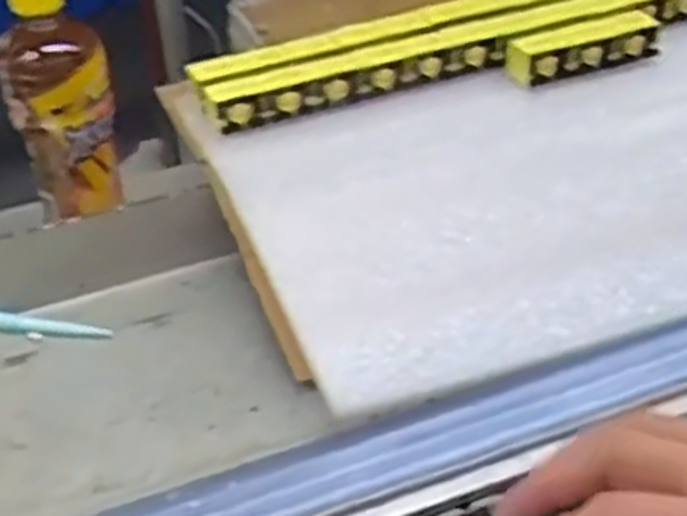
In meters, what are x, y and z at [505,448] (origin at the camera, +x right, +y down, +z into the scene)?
(0.072, 0.085, 0.455)

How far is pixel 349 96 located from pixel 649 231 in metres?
0.185

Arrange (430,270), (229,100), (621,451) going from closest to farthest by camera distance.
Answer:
(621,451), (430,270), (229,100)

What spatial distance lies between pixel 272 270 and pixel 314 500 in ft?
0.396

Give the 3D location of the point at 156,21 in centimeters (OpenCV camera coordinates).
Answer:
(-20.6, -25.9, 112.7)

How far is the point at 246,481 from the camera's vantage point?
443mm

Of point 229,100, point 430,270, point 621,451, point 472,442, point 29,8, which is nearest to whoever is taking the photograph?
point 621,451

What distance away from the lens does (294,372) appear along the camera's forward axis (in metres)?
0.480

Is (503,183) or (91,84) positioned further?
(91,84)

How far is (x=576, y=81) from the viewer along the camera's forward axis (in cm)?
59.6

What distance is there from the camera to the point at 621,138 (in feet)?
1.885

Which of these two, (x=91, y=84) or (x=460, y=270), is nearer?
(x=460, y=270)

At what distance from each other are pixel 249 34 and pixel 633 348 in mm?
395

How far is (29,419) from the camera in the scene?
480mm

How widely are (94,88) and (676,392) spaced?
1.381ft

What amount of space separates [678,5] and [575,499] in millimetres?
392

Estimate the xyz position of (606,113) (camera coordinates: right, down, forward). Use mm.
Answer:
(148, -81, 583)

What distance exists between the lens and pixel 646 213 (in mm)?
548

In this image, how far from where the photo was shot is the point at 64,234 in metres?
0.530

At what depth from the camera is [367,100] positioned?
1.934 ft

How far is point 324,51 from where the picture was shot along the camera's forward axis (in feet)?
2.007

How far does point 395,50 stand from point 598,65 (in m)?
0.121

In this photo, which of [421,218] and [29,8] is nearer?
[421,218]
